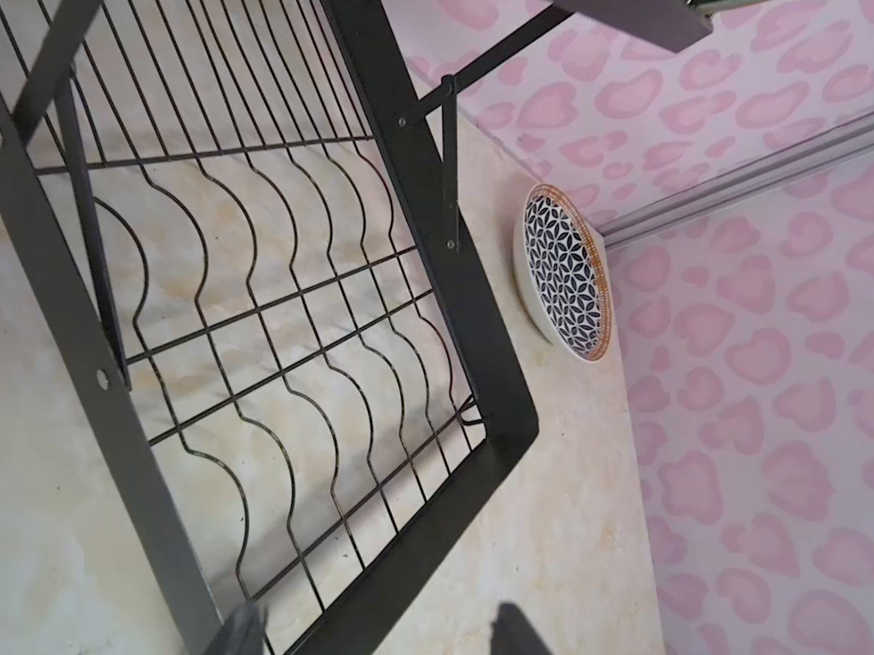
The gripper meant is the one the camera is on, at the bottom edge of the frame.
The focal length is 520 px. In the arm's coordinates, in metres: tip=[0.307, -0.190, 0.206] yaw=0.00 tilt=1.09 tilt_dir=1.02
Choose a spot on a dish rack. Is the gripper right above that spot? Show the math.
Dish rack: at (173, 76)
Where the gripper would land: (58, 591)
Offset right in the picture ≈ 0.001 m
Offset up in the picture ≈ 0.258 m
Picture right, in the arm's axes = (cos(yaw), sin(yaw)) = (cos(0.00), sin(0.00)) = (1.000, 0.000)
Picture up, in the arm's axes = (-sin(yaw), cos(yaw)) = (0.000, 1.000)
Move = offset right × picture right + offset up × picture up = 0.001 × (1.000, 0.000) + 0.258 × (0.000, 1.000) = (0.001, 0.258) m
New position = tip + move = (0.307, -0.190) + (0.001, 0.258) = (0.308, 0.068) m
Distance to move = √(0.001² + 0.258²) = 0.258 m
Lined up (within 0.02 m)? 0.258 ≥ 0.02, so no
